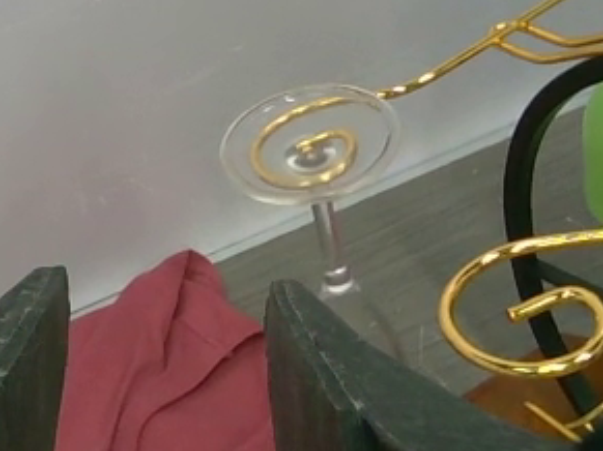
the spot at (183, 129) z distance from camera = 59.2 cm
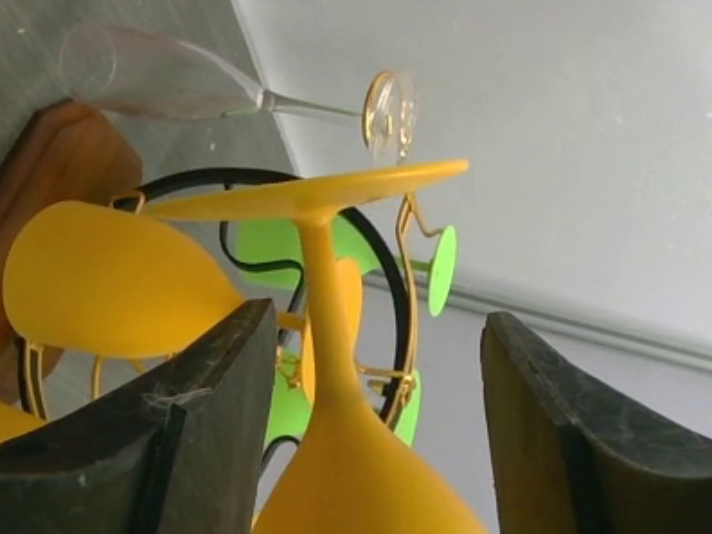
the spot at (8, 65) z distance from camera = 45.6 cm
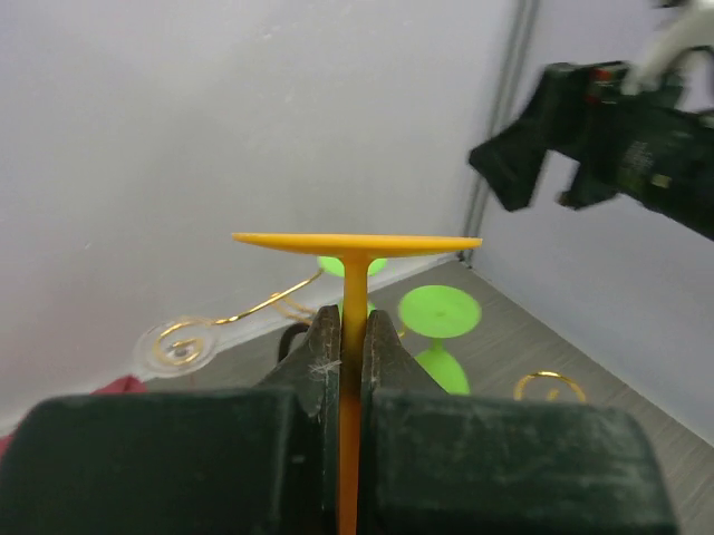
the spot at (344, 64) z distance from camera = 60.1 cm
